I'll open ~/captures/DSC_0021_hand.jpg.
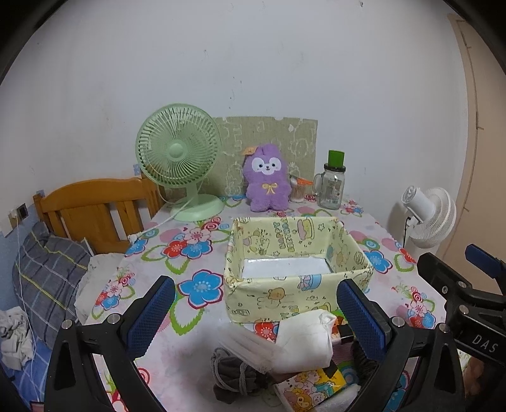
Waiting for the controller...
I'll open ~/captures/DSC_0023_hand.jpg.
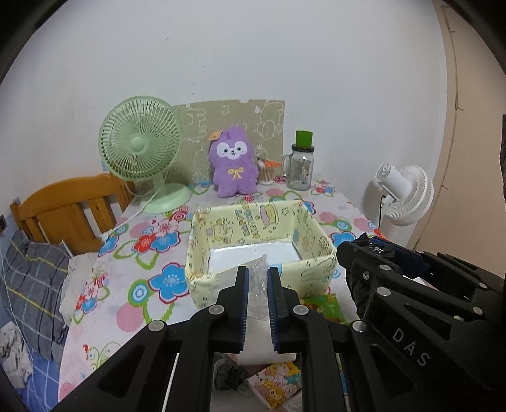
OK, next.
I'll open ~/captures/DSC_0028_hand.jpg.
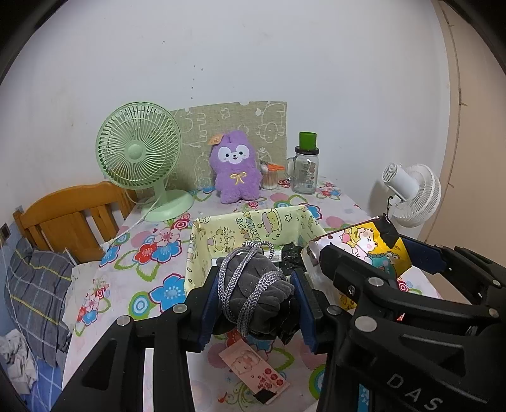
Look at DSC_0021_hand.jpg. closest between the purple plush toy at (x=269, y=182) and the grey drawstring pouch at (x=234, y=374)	The grey drawstring pouch
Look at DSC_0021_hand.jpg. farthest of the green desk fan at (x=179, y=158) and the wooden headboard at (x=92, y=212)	The wooden headboard
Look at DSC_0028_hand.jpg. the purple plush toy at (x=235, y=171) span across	0.125 m
